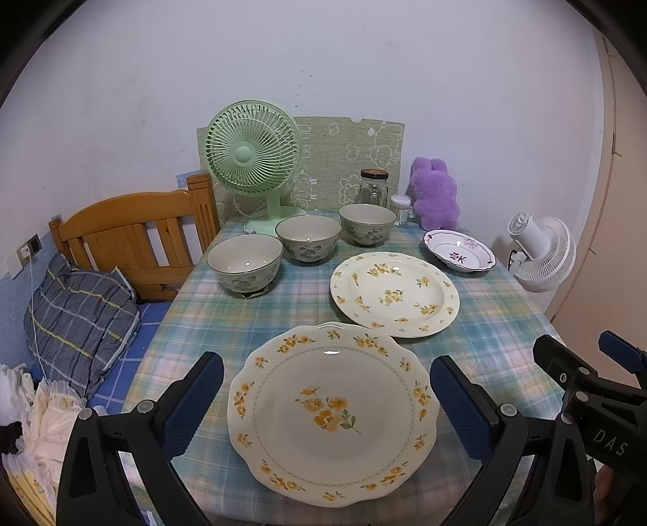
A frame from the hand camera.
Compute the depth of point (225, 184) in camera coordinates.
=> I'd say 19.2 in.
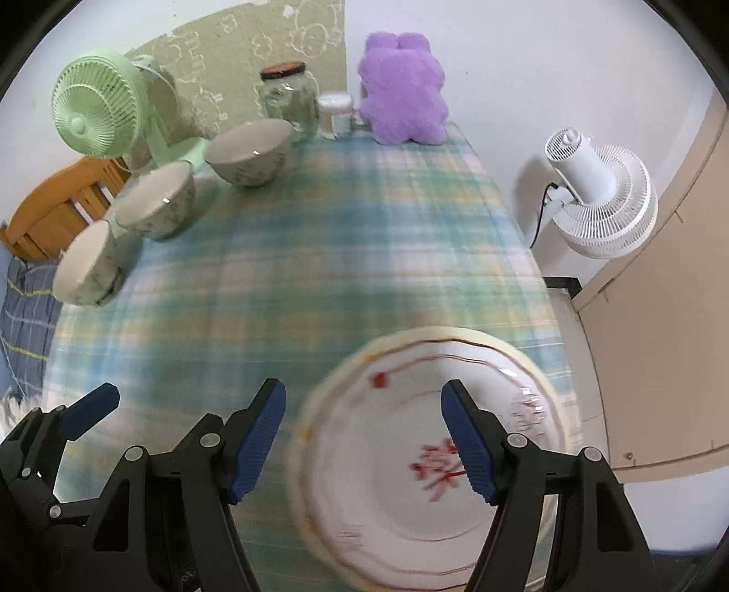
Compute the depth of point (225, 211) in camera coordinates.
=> I'd say 12.8 in.
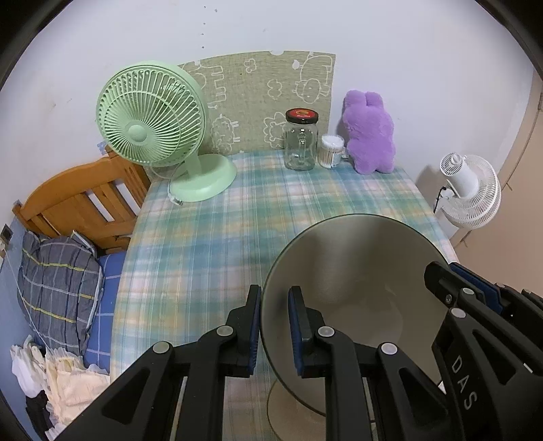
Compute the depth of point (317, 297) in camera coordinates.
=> I'd say 5.7 in.
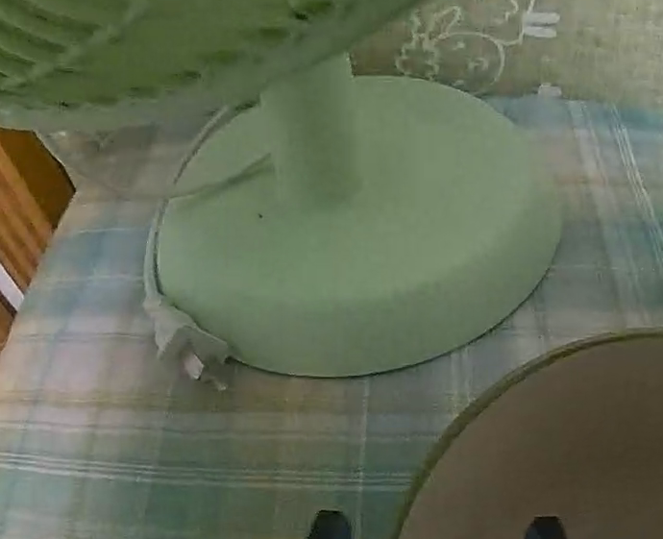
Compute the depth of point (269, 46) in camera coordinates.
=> I'd say 4.2 in.
